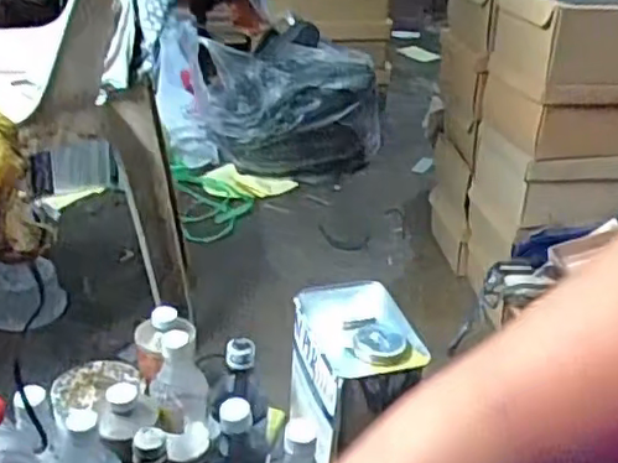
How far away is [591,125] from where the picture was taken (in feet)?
3.341

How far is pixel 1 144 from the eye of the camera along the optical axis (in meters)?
0.453

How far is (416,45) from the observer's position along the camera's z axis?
240.6 centimetres

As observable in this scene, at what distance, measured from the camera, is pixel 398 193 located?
163.2 cm

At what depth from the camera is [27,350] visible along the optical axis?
1130mm

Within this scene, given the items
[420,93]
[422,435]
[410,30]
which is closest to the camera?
[422,435]

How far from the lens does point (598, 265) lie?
29.7 cm

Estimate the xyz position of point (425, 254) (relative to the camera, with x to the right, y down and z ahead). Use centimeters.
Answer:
(21.5, 4.2, 141.0)

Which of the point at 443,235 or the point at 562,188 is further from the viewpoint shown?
the point at 443,235

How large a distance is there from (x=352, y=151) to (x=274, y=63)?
25.0 centimetres

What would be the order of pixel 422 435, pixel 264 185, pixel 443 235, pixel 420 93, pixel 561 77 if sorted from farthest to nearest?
pixel 420 93 → pixel 264 185 → pixel 443 235 → pixel 561 77 → pixel 422 435

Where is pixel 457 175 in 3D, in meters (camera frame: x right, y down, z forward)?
(0.245, -0.093, 1.250)

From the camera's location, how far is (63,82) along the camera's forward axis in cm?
86.1

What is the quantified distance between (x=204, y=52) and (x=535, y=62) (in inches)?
28.68

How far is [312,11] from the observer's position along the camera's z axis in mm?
1821

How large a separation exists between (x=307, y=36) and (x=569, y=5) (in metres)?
0.744

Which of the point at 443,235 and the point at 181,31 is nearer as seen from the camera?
the point at 443,235

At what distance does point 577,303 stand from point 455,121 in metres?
0.973

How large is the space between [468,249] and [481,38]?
14.23 inches

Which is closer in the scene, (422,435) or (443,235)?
(422,435)

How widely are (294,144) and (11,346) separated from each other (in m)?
0.686

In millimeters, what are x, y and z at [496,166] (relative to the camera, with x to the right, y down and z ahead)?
(271, -94, 1100)

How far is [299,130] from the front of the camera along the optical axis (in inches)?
61.32
